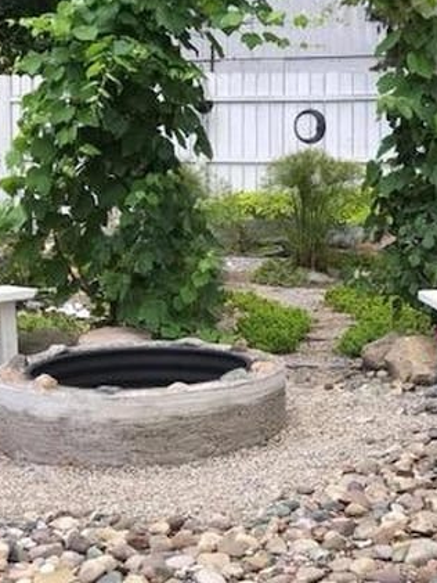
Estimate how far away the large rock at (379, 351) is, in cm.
582.4
